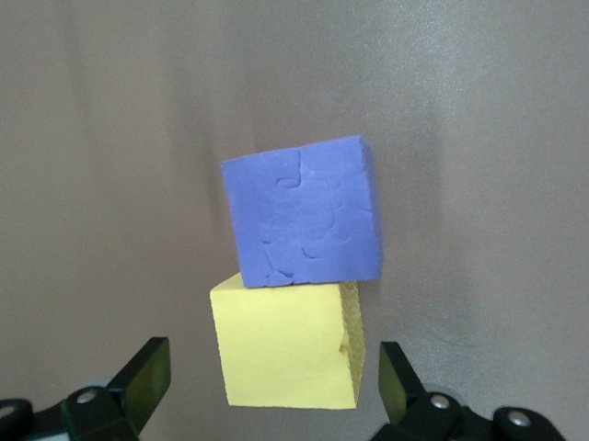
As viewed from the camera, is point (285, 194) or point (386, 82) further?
point (386, 82)

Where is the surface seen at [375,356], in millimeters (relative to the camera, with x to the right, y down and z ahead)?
(47, 80, 214)

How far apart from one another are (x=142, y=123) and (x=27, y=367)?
23.0cm

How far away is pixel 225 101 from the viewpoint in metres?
0.213

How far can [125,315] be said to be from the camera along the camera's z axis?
258 millimetres

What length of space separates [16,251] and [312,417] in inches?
10.07

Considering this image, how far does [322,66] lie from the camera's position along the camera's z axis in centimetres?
19.6

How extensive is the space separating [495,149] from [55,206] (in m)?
0.290

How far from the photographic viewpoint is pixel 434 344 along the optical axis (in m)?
0.204

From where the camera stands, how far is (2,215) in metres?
0.273

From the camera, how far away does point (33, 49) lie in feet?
0.795

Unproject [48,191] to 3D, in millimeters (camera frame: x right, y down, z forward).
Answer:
(-182, -24, 258)

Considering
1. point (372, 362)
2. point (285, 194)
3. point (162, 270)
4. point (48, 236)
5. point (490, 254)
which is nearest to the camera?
point (285, 194)

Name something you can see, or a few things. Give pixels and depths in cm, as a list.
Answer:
- yellow block (287, 344): 16.2 cm

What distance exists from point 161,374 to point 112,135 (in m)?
0.168

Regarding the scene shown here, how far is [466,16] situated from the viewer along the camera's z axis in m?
0.175

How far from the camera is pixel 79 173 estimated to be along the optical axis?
0.249 metres
